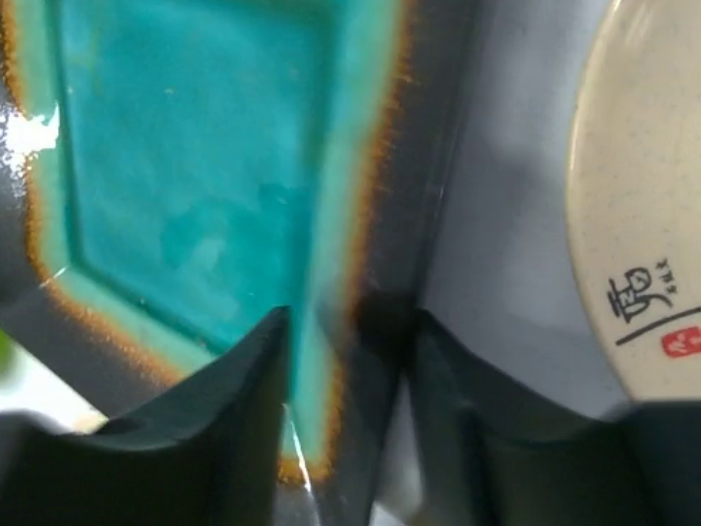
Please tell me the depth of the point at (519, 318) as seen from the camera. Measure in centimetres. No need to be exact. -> 14cm
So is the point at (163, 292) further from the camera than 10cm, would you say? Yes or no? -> yes
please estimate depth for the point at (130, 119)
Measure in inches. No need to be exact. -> 7in
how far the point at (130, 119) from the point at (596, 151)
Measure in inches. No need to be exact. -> 5in
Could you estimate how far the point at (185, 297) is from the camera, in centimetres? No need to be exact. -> 19cm
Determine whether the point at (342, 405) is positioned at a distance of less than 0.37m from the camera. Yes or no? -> yes
